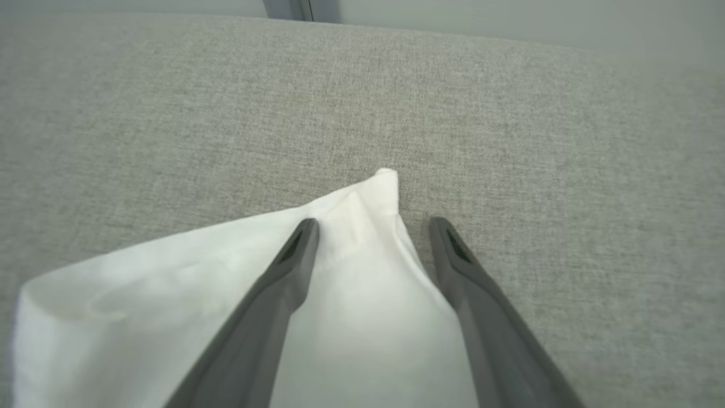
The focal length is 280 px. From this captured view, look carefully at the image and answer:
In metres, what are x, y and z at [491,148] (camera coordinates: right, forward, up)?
(0.057, 0.123, 0.023)

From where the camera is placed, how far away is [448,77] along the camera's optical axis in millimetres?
135

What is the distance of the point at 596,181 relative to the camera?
0.373 ft

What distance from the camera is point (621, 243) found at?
0.104 m

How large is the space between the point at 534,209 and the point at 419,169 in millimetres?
49

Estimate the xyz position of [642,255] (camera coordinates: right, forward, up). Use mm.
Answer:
(106, 102, -20)

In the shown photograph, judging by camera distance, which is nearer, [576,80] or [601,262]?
[601,262]

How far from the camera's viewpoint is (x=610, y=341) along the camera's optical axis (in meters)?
0.093

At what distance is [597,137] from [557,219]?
45 mm

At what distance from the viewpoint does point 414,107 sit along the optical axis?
0.429ft

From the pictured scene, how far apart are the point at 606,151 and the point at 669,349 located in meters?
0.078

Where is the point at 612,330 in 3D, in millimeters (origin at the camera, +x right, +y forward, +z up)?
(87, 94, -45)

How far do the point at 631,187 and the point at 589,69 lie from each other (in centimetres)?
6.5

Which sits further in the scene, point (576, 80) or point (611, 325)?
point (576, 80)

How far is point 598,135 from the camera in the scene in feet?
0.396

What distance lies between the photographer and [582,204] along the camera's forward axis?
11.1 cm

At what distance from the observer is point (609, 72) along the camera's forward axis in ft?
0.443

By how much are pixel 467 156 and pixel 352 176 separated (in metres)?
0.051

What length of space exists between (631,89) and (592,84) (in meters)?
0.021

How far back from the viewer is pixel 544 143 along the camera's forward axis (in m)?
0.122
